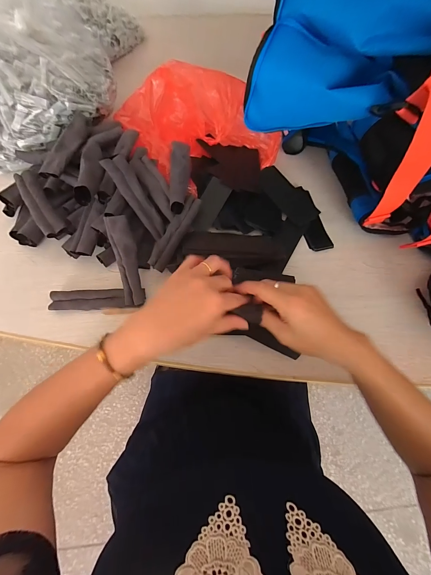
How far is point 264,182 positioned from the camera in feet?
1.801

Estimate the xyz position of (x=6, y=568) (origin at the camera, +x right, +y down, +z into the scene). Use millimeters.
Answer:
(-152, 204, 185)

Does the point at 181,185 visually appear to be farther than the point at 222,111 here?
No

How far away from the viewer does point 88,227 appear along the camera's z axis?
0.436 meters

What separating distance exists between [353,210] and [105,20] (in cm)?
77.1

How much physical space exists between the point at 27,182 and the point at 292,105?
47.7 centimetres

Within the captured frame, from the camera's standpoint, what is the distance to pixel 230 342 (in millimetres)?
424

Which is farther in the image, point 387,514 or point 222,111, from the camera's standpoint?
point 387,514

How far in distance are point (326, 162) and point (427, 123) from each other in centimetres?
27.8

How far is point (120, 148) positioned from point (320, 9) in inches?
14.37

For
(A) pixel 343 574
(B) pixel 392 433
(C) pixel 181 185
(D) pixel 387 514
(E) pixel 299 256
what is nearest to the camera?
(A) pixel 343 574

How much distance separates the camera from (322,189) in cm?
55.8

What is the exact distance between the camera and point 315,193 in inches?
22.03

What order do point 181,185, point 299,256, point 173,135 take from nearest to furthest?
point 181,185 < point 299,256 < point 173,135

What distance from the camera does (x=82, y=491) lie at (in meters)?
0.933

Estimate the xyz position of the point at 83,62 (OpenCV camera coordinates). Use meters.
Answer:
(-0.251, -0.427, 0.487)

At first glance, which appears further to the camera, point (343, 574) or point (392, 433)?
point (392, 433)

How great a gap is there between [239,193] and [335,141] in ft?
0.803

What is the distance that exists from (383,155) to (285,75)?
20.4cm

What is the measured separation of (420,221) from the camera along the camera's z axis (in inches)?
19.64

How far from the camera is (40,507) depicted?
9.57 inches

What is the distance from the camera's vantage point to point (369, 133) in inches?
17.13

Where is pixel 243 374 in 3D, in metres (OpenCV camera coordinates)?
(0.046, 0.142, 0.419)
